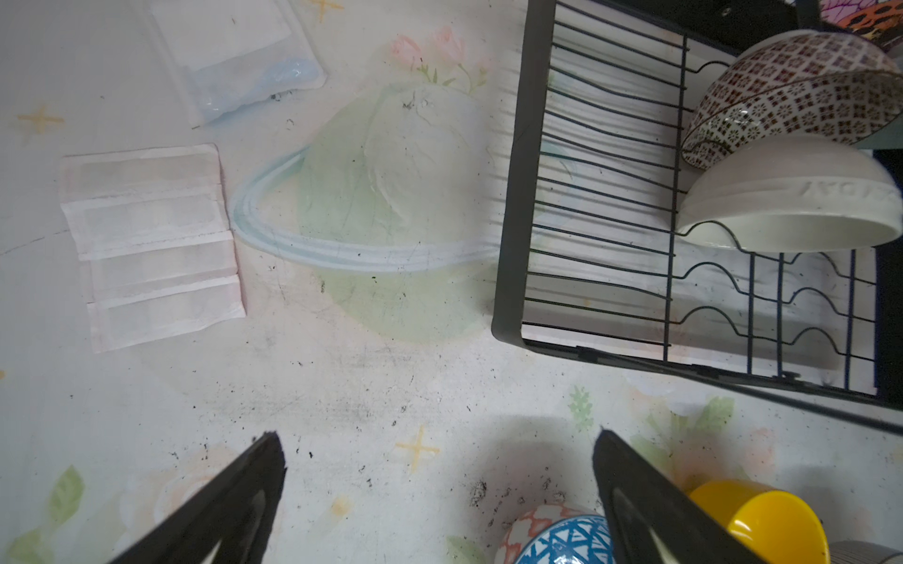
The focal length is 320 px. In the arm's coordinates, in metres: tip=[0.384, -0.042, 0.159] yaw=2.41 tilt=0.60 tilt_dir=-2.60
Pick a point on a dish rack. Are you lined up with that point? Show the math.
Dish rack: at (744, 333)
Spot straight below the gripper: (398, 365)
Error right in the picture ≈ 0.336 m
Error up in the picture ≈ 0.014 m
Picture right, in the arm's axes = (cos(yaw), sin(yaw)) = (cos(2.41), sin(2.41)) = (-0.744, 0.668)
Picture up, in the arm's axes = (-sin(yaw), cos(yaw)) = (-0.668, -0.744)
Move = error right × picture right + error up × picture up = 0.336 × (-0.744, 0.668) + 0.014 × (-0.668, -0.744) = (-0.259, 0.214) m
Goal = tip + move = (0.384, -0.042) + (-0.259, 0.214) = (0.125, 0.172) m
Length of the move = √((-0.259)² + 0.214²) = 0.336 m
Lined up (within 0.02 m)? 0.336 ≥ 0.02, so no
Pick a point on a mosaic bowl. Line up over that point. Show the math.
Mosaic bowl: at (813, 83)
Spot straight below the gripper: (398, 365)
Error right in the picture ≈ 0.251 m
Error up in the picture ≈ 0.169 m
Picture right, in the arm's axes = (cos(yaw), sin(yaw)) = (cos(2.41), sin(2.41)) = (-0.744, 0.668)
Picture up, in the arm's axes = (-sin(yaw), cos(yaw)) = (-0.668, -0.744)
Move = error right × picture right + error up × picture up = 0.251 × (-0.744, 0.668) + 0.169 × (-0.668, -0.744) = (-0.300, 0.042) m
Goal = tip + move = (0.384, -0.042) + (-0.300, 0.042) = (0.084, 0.000) m
Length of the move = √((-0.300)² + 0.042²) = 0.303 m
Lined up already (within 0.02 m)? 0.303 ≥ 0.02, so no
